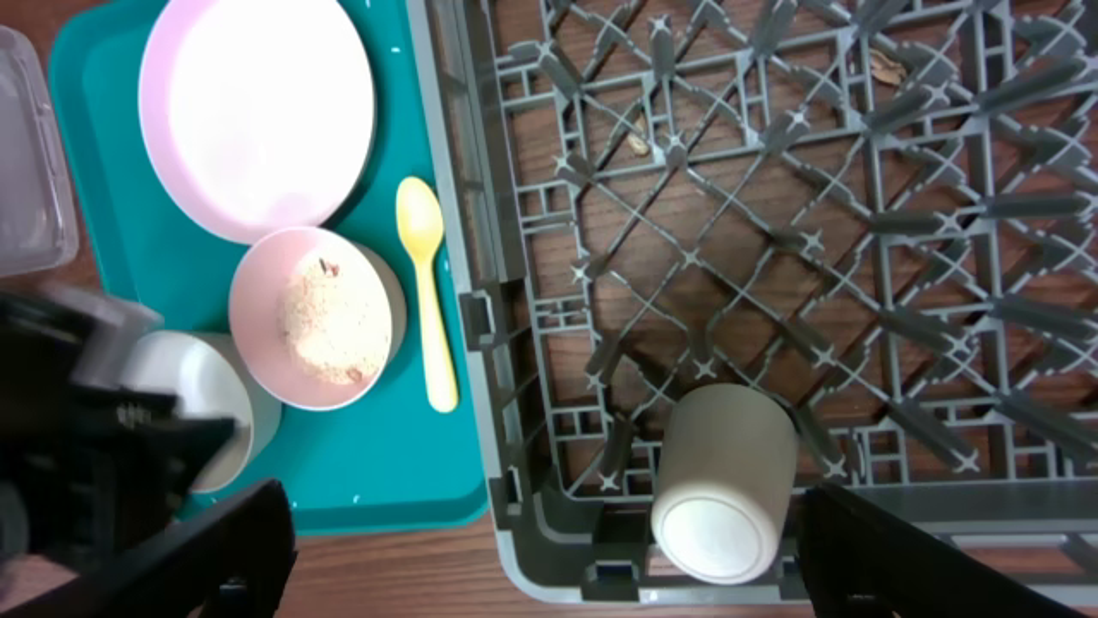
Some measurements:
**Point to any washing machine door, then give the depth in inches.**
Not in this picture.

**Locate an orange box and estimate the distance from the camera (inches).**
Not in this picture.

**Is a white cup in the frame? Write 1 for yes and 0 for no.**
1

